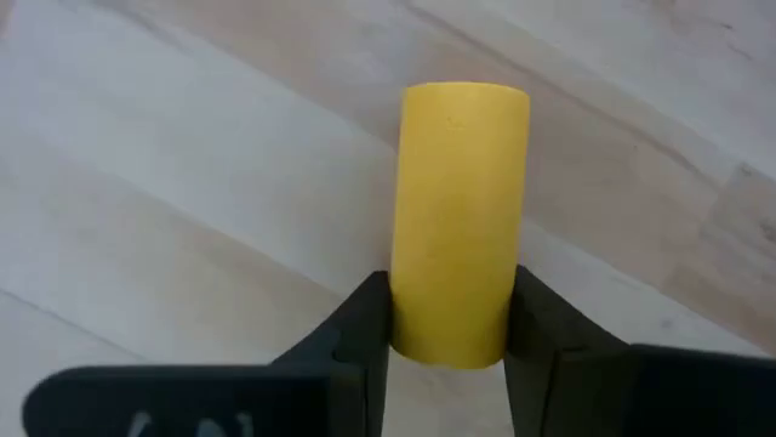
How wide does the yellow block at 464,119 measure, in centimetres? around 2.6 cm
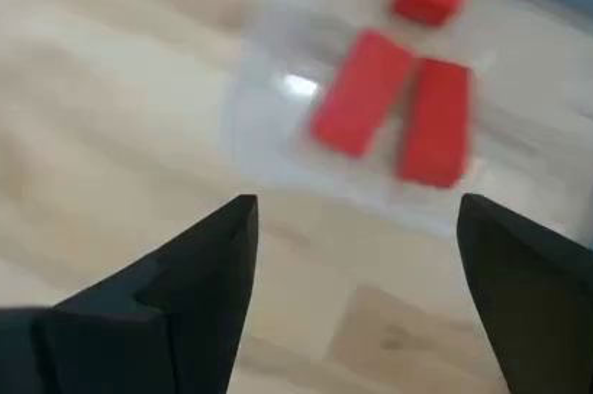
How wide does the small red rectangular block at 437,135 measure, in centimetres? around 3.0 cm
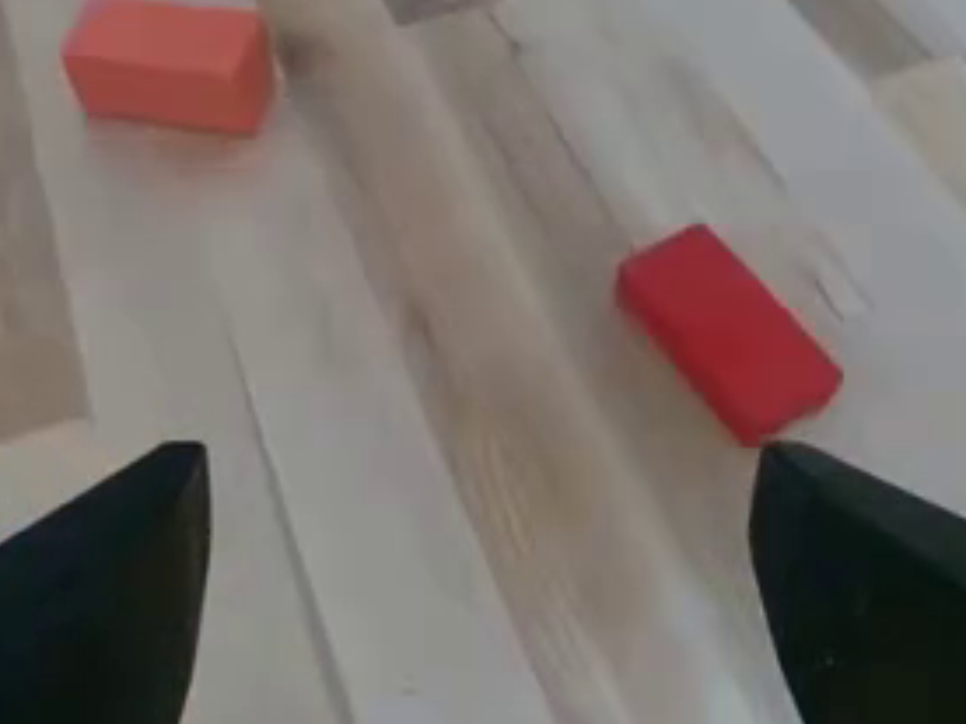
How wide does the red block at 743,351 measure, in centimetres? around 3.3 cm
